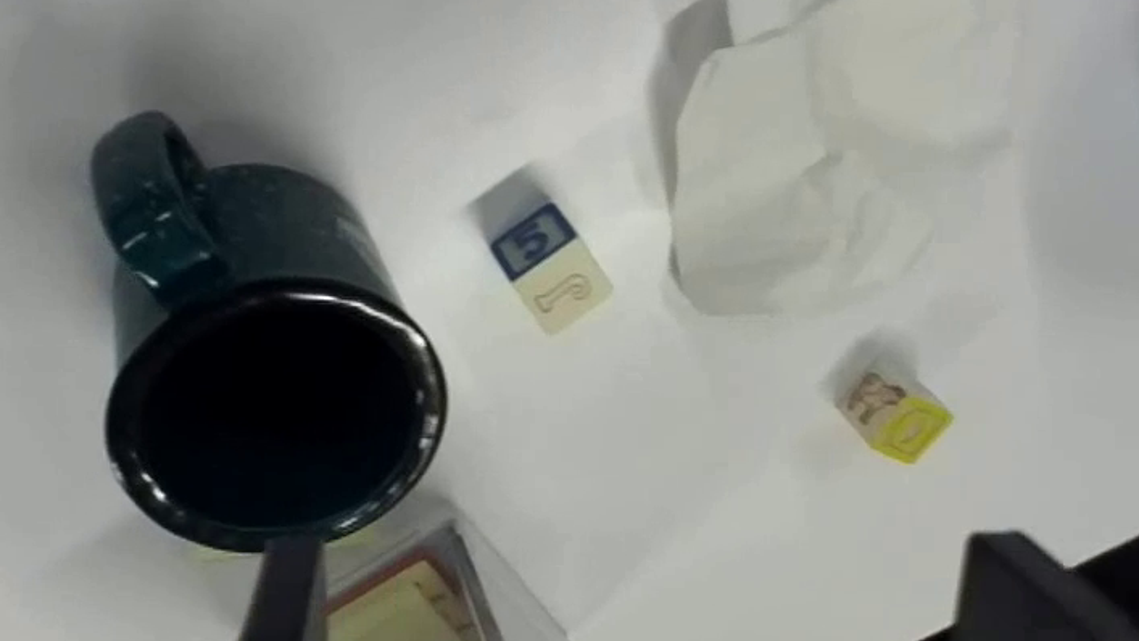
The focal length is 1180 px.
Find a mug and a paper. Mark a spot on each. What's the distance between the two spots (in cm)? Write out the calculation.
Mug: pixel (279, 392), depth ≈ 42.2 cm
Paper: pixel (851, 102), depth ≈ 44.5 cm
Difference in the image plane ≈ 23.9 cm
Depth difference = 44.5 - 42.2 = 2.3 cm
Total distance = √(difference in the image plane² + depth difference²) = √(23.9² + 2.3²) = 24.0 cm
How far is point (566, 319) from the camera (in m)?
0.44
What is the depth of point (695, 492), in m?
0.55
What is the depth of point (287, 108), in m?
0.40
